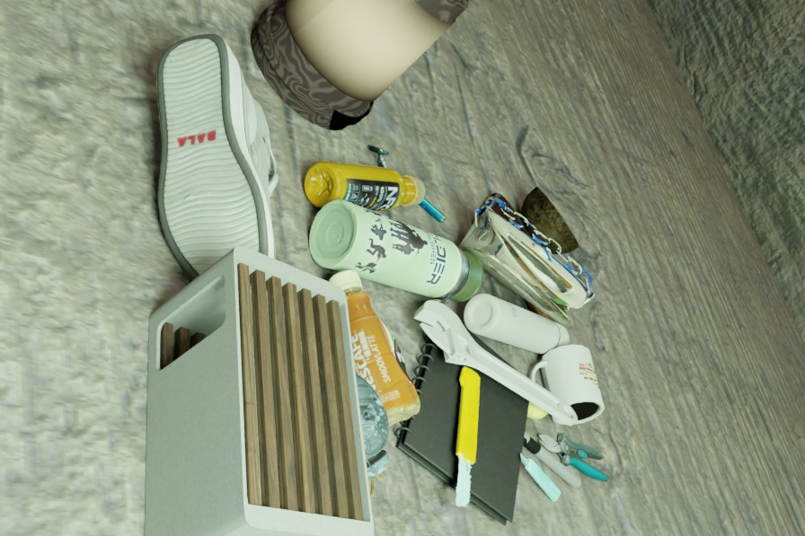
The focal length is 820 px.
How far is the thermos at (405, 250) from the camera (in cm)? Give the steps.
Edge pixels: (309, 226), (481, 283)
Actual size across the line of sight ≈ 21.2 cm
Size in the image = √((481 − 309)² + (283 − 226)²) = 181 px
Depth = focal length × actual size ÷ size in the image = 820 × 21.2 ÷ 181 = 96.0 cm
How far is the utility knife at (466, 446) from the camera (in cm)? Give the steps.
Edge pixels: (470, 368), (463, 507)
Actual size across the line of sight ≈ 15.4 cm
Size in the image = √((470 − 463)² + (507 − 368)²) = 139 px
Depth = focal length × actual size ÷ size in the image = 820 × 15.4 ÷ 139 = 90.8 cm
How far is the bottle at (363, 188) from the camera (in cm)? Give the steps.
Edge pixels: (303, 182), (424, 191)
Actual size across the line of sight ≈ 14.7 cm
Size in the image = √((424 − 303)² + (191 − 182)²) = 121 px
Depth = focal length × actual size ÷ size in the image = 820 × 14.7 ÷ 121 = 99.6 cm
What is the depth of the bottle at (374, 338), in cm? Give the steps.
Edge pixels: (335, 273), (405, 420)
Actual size across the line of sight ≈ 16.8 cm
Size in the image = √((405 − 335)² + (420 − 273)²) = 163 px
Depth = focal length × actual size ÷ size in the image = 820 × 16.8 ÷ 163 = 84.5 cm
